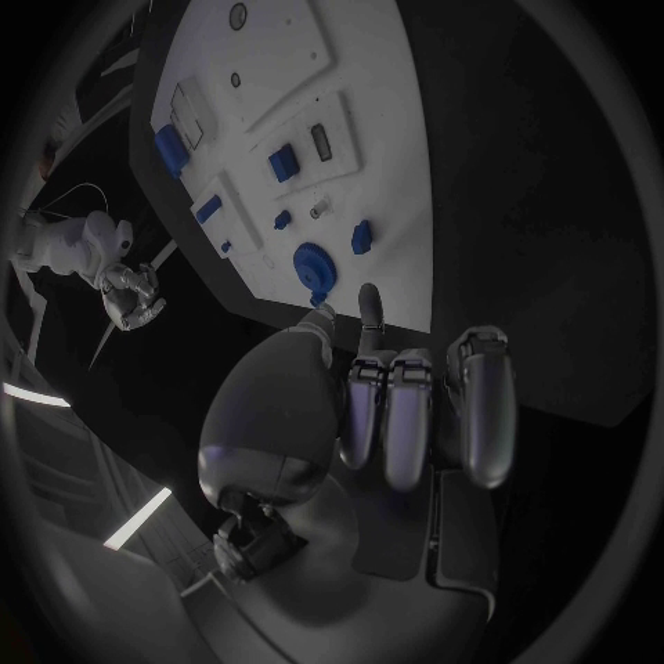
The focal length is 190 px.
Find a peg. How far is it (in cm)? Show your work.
Position in the image: (361, 240)
Edge pixels: (362, 220), (362, 253)
Size in pixels = 253 − 220 = 33 px
Physical size ≈ 2.6 cm
Distance from the camera = focal length × physical size / size in pixels = 190 × 2.6 / 33 = 15.0 cm
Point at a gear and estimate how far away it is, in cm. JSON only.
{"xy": [314, 264], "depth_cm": 21.8}
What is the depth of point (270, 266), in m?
0.29
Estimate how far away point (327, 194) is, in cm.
15.9
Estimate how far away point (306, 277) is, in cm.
23.4
